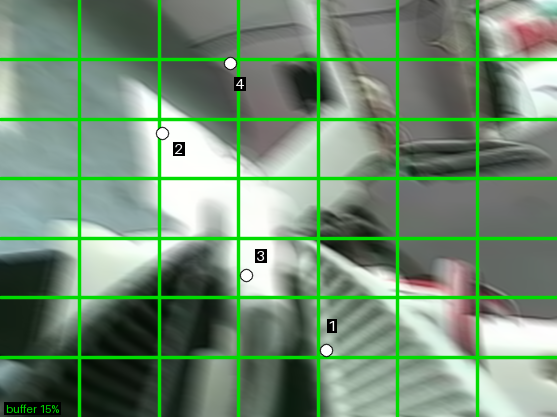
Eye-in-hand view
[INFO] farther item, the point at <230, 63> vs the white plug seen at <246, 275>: point at <230, 63>
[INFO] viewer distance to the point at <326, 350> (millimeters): 99
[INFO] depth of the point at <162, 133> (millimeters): 557
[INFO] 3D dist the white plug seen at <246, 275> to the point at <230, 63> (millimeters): 689
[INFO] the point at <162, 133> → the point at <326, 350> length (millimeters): 474
